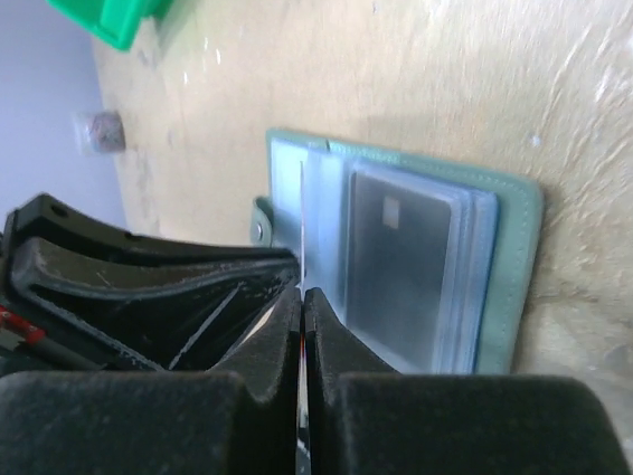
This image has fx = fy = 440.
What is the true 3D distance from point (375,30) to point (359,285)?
10.2 cm
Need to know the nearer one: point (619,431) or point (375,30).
point (619,431)
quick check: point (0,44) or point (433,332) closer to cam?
point (433,332)
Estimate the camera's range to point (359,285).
19.4 cm
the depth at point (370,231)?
17.9 cm
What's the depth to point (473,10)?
13.1 cm
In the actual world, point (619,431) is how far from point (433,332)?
6.0 cm
